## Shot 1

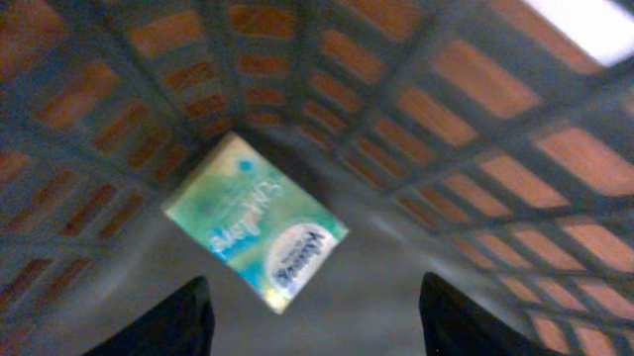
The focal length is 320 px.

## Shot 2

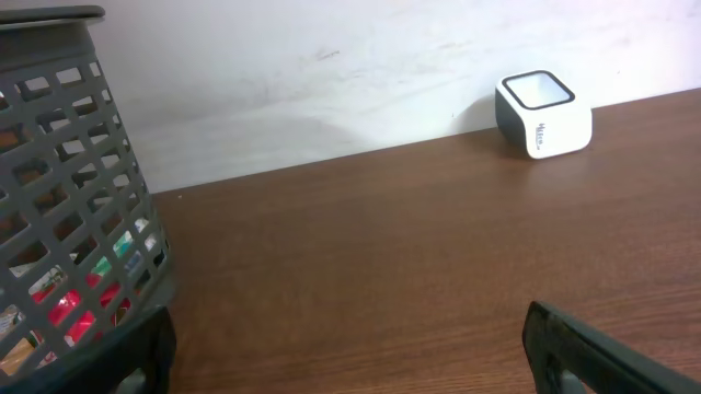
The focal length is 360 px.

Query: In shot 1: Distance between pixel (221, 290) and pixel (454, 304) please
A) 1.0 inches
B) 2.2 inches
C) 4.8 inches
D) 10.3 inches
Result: C
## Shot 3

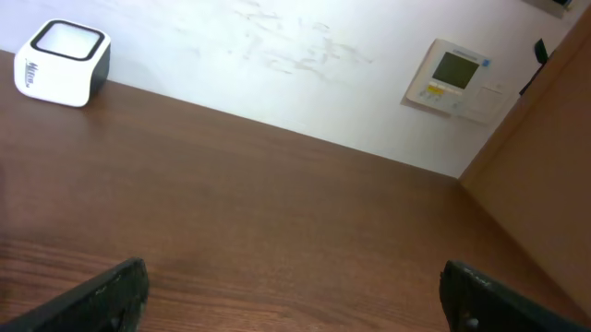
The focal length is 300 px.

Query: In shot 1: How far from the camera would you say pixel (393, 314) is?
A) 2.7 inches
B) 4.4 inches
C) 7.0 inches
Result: C
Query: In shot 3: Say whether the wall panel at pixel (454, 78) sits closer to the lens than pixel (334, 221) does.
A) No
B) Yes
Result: A
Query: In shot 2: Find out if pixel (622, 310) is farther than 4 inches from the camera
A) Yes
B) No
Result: A
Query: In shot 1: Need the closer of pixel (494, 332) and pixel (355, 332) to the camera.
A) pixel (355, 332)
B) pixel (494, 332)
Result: B
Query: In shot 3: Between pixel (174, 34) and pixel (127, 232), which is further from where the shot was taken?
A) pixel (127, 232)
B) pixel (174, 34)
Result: B
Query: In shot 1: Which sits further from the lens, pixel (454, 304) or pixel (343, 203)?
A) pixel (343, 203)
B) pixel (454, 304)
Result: A
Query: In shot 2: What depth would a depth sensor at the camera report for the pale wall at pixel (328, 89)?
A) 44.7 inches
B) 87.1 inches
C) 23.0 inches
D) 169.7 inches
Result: C
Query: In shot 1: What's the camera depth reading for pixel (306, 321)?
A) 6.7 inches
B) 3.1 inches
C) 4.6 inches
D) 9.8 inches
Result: A
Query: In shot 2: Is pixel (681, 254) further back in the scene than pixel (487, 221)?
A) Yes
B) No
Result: B
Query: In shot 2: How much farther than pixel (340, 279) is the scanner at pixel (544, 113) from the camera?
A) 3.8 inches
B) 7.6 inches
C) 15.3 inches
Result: A
